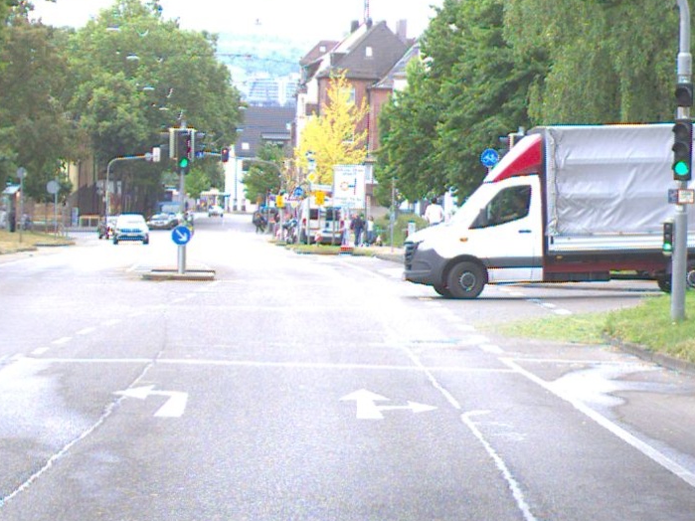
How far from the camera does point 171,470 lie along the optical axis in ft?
74.9

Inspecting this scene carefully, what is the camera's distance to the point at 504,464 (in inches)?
942

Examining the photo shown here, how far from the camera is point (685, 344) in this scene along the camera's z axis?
148ft

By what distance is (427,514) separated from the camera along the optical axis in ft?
63.9

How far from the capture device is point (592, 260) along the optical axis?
206ft

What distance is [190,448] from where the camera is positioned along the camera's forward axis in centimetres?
2516

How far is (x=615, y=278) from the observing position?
2504 inches

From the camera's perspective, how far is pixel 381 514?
64.0ft

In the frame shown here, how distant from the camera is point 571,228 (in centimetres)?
6289
